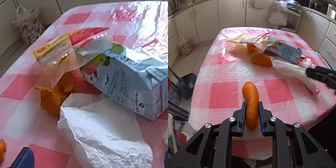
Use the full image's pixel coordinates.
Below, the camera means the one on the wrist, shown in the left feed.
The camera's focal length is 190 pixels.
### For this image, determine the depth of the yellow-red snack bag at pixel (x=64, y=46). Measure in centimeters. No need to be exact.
~27 centimeters.

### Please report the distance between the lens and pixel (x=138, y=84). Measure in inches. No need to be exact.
~7 inches.

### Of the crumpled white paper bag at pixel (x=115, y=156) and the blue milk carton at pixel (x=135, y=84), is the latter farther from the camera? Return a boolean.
True

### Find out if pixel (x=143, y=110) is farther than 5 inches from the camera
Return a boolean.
True

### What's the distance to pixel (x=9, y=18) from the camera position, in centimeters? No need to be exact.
~136 centimeters.

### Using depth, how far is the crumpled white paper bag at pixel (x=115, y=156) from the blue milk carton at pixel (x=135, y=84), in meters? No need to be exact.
~0.07 meters.

